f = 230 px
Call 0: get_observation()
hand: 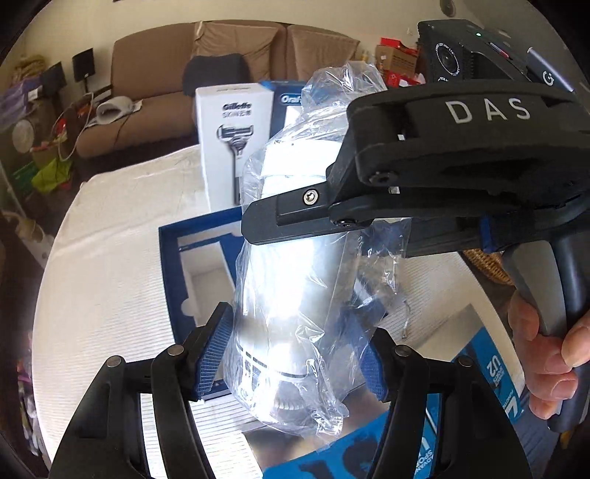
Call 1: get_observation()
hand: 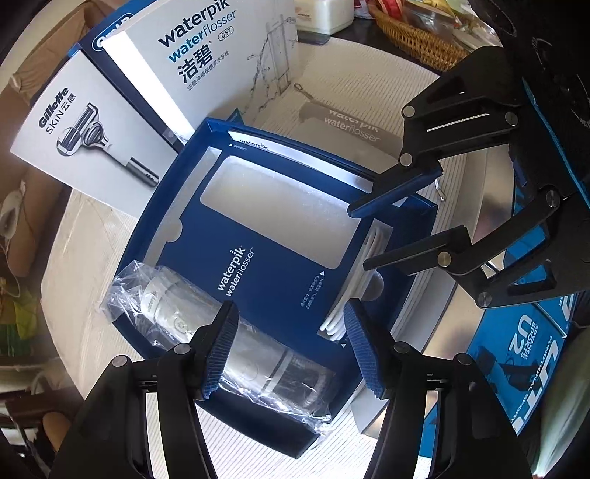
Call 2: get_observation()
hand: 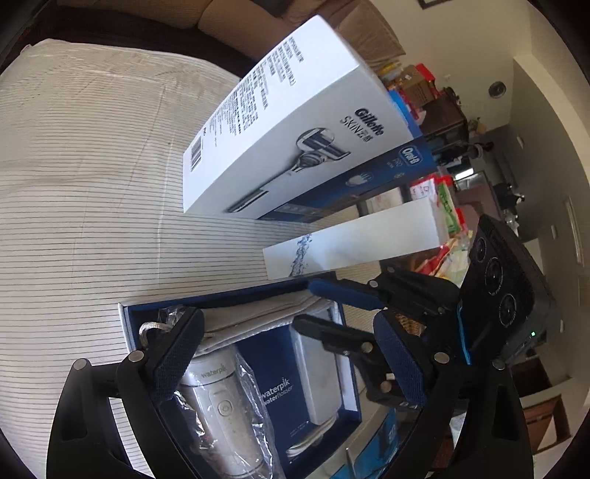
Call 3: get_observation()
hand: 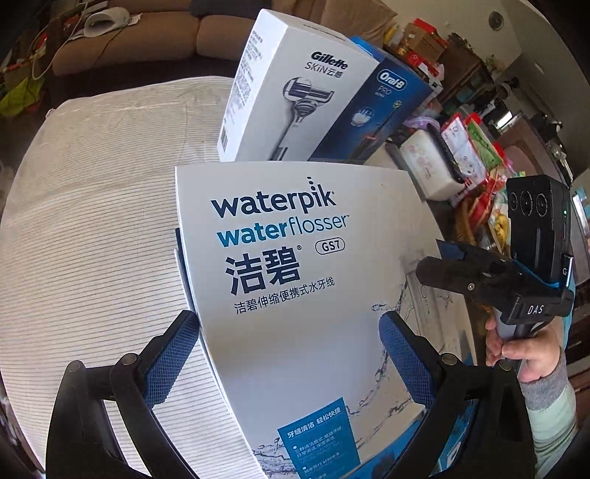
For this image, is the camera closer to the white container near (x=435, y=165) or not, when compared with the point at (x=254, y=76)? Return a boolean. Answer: False
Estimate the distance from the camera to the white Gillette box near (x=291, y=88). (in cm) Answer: 17.1 centimetres.
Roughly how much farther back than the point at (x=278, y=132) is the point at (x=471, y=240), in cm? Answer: 16.8 centimetres.
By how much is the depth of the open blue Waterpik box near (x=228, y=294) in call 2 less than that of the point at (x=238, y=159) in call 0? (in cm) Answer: 16.9 centimetres.
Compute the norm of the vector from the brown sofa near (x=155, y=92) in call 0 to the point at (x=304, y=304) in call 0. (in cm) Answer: 166.7 centimetres.
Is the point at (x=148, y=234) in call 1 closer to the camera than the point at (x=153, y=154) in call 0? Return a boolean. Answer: True
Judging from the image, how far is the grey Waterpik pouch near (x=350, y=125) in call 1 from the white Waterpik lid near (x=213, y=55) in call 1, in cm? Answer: 15.9 centimetres.
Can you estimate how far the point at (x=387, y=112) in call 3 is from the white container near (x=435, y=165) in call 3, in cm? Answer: 30.6 centimetres.
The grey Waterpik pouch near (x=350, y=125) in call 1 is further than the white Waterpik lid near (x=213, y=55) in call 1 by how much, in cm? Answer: 9.1 centimetres.
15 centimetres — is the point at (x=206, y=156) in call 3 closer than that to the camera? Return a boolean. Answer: False
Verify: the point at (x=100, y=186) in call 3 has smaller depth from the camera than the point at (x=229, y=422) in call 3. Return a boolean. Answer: False
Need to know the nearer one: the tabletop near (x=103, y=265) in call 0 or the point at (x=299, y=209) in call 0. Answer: The point at (x=299, y=209) in call 0.
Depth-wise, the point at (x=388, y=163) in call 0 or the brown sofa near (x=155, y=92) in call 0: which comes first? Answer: The point at (x=388, y=163) in call 0.
